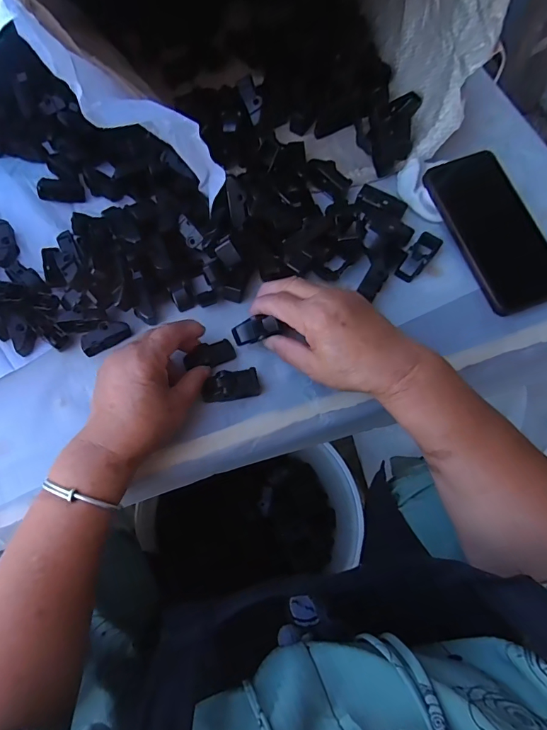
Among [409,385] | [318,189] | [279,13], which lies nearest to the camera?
[409,385]

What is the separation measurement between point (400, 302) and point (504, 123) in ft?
0.906

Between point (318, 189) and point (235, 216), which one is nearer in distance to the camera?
point (235, 216)

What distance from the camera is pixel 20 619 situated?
21.9 cm

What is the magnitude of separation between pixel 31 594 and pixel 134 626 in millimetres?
163

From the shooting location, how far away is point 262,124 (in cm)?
46.7

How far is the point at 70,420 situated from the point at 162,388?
0.110m

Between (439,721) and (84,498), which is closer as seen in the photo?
(439,721)

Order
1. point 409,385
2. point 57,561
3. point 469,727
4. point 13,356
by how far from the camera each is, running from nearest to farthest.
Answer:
1. point 469,727
2. point 57,561
3. point 409,385
4. point 13,356

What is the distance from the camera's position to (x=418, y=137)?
1.591ft

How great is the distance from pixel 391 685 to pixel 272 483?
0.404 metres

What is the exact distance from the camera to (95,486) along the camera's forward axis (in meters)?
0.263

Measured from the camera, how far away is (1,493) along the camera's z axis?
30.9cm

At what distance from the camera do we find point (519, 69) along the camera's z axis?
1.189 meters

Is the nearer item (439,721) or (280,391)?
(439,721)

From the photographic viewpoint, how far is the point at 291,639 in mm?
306

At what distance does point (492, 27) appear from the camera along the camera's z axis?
1.285ft

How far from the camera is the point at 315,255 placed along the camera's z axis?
0.409 m

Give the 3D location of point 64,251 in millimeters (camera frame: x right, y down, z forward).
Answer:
(-206, -110, 384)

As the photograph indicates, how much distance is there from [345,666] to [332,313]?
0.237 meters

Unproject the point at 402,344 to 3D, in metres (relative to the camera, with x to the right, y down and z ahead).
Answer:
(0.095, -0.014, 0.328)

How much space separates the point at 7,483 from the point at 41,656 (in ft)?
0.486

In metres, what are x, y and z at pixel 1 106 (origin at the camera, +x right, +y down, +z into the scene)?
(-0.295, -0.277, 0.426)
